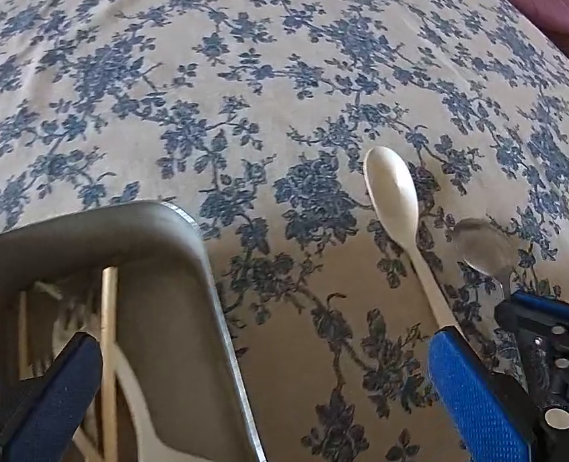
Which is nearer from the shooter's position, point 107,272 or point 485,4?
point 107,272

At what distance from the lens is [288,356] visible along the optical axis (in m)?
0.204

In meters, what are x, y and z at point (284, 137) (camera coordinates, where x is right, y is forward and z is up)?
(0.000, 0.281, 0.064)

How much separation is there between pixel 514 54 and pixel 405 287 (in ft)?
1.160

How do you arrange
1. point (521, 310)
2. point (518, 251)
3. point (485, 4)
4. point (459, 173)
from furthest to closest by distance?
1. point (485, 4)
2. point (459, 173)
3. point (518, 251)
4. point (521, 310)

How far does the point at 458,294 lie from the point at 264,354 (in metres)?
0.120

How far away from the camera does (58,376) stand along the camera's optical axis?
0.285 feet

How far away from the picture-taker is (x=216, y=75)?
1.016ft

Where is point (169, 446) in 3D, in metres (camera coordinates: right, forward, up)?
(-0.053, 0.172, -0.103)

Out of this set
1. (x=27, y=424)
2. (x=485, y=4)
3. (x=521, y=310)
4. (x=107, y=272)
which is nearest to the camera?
(x=27, y=424)

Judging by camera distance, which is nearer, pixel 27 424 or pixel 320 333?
pixel 27 424

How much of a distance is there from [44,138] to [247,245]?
17.3 cm

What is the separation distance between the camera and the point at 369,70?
0.331m

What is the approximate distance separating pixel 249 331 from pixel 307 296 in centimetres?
3.7

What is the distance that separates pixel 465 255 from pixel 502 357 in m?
0.069

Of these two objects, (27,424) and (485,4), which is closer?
(27,424)

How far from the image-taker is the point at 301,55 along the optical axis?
13.20 inches

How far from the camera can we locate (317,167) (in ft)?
0.887

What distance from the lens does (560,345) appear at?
0.538 ft

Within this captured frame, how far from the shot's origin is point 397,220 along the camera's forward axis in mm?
247

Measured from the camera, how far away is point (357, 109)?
305 millimetres

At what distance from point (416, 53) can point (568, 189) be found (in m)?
0.192

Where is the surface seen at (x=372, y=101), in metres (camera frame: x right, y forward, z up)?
(0.071, 0.314, 0.103)
